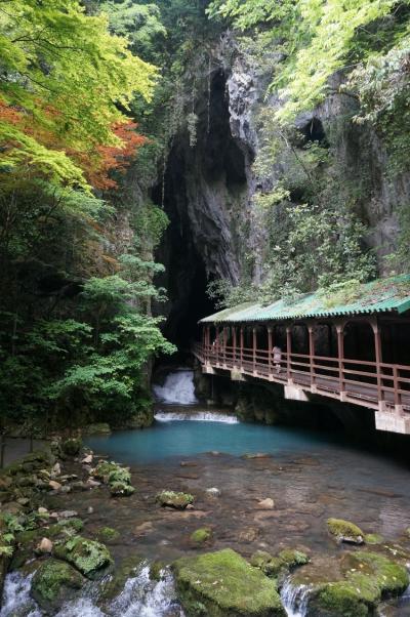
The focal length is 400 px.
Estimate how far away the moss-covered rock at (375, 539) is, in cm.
673.8
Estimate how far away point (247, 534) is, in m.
7.016
